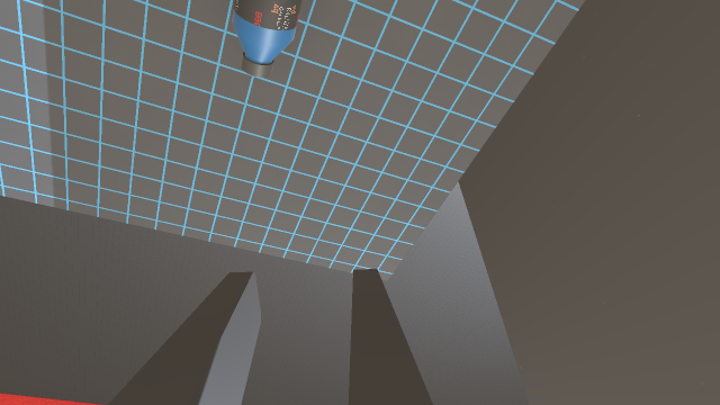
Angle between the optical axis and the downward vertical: 43°
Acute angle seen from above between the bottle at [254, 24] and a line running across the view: 72°
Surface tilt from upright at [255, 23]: 77°
